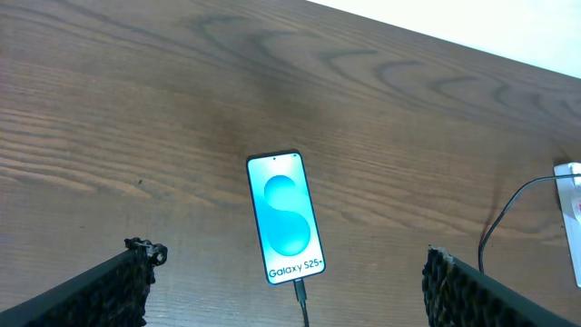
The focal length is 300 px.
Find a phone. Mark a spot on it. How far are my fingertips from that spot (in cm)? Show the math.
Where the fingertips would meet: at (289, 268), depth ≈ 9.5 cm
Phone: at (293, 258), depth ≈ 36.4 cm
Ahead = object depth − fingertip depth = 36.4 − 9.5 = 26.9 cm
Right of the fingertips ≈ 0.2 cm
Down from the fingertips ≈ 8.3 cm
Straight-line distance = √(ahead² + right² + down²) = √(26.9² + 0.2² + 8.3²) = 28.2 cm
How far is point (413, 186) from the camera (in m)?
0.444
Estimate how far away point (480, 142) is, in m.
0.500
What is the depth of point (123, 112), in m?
0.368
